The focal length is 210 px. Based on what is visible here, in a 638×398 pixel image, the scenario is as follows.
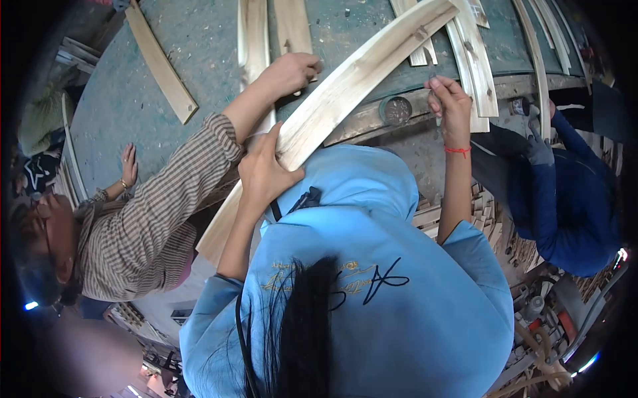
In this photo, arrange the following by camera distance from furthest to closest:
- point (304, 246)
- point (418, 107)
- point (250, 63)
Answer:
point (418, 107) > point (250, 63) > point (304, 246)

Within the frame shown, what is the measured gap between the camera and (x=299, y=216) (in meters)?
0.307

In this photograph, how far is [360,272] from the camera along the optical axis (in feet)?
0.681

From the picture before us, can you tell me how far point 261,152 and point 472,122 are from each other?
46.7 centimetres

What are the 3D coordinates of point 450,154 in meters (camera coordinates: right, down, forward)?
(0.212, -0.077, 0.292)

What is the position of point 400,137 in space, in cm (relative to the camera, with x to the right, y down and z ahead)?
(49.7, -40.5, 122.8)

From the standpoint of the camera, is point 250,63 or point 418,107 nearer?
point 250,63

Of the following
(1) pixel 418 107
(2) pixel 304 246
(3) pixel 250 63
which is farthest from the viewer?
(1) pixel 418 107

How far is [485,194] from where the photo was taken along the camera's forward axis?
1.302m

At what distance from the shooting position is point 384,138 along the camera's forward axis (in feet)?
4.010

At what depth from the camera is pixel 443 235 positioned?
0.348 m

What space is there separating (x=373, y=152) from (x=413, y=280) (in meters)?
0.313

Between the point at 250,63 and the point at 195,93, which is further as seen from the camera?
the point at 195,93

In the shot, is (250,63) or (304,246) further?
(250,63)

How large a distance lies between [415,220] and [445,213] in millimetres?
774

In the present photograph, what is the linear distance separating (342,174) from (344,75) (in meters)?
0.177

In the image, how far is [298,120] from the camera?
1.070 ft

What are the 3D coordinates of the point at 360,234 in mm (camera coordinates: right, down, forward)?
(45, 43, 250)

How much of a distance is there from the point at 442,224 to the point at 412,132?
3.390 feet

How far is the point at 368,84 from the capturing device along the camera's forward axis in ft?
0.997

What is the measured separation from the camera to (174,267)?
537mm

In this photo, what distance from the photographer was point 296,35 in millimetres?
343

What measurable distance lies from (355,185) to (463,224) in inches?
8.29
